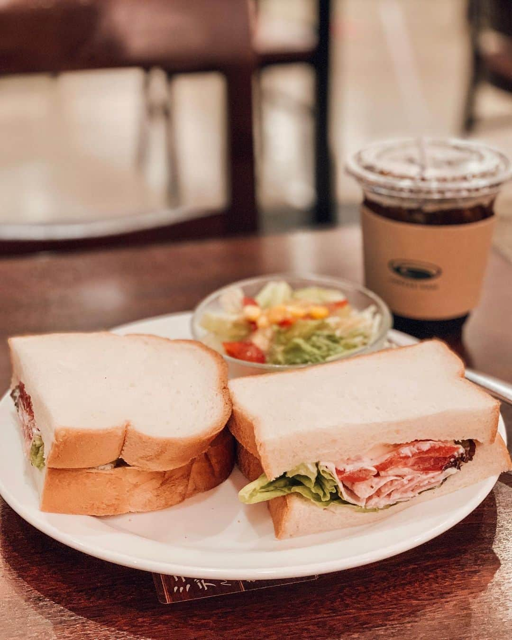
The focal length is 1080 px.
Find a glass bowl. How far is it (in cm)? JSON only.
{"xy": [295, 283], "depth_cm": 63.3}
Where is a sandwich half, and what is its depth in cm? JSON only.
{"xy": [120, 418], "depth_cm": 47.7}
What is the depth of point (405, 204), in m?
0.61
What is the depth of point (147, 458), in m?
0.47
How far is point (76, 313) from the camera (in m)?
0.66
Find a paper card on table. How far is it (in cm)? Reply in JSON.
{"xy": [210, 586], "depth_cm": 43.9}
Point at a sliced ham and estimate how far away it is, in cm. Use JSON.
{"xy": [397, 471], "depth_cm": 46.8}
